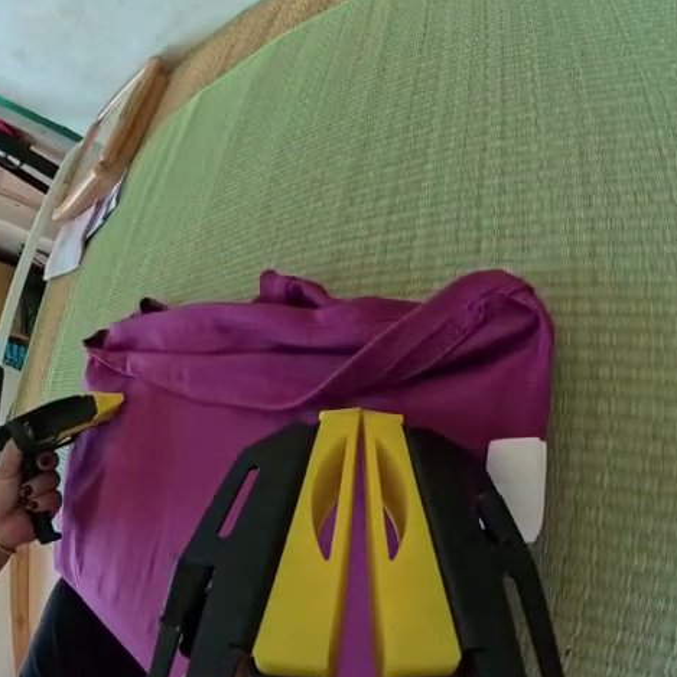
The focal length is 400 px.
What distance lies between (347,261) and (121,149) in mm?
823

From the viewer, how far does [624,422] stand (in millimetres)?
156

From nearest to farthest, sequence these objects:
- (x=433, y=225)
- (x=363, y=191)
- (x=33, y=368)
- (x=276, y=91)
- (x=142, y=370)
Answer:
(x=433, y=225) < (x=363, y=191) < (x=142, y=370) < (x=276, y=91) < (x=33, y=368)

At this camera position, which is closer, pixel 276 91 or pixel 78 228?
pixel 276 91

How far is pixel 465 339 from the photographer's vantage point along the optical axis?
19.0cm

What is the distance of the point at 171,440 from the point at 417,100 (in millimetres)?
377

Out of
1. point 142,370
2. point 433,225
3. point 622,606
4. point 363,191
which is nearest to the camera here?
point 622,606

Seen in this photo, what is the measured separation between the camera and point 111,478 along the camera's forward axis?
0.41 metres

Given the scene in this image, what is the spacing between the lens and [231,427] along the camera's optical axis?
0.30m

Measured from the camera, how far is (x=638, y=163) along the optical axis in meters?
0.19

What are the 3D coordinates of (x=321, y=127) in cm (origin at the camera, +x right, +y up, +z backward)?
(-1.9, 21.9, -39.7)

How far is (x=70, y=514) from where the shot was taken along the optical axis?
45.6 centimetres

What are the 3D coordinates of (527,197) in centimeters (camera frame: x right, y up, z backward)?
(11.5, 9.2, -23.1)

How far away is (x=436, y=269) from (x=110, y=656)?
59.9 cm

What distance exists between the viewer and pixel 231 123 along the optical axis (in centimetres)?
54.5

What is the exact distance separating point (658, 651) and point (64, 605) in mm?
676

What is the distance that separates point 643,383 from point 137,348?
1.497 feet

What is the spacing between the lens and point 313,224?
1.136ft

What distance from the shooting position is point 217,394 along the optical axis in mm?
319

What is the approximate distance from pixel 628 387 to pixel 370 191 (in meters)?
0.24

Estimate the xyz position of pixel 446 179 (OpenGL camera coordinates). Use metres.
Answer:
(0.074, 0.115, -0.275)

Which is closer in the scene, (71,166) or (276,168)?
(276,168)

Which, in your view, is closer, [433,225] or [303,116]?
[433,225]
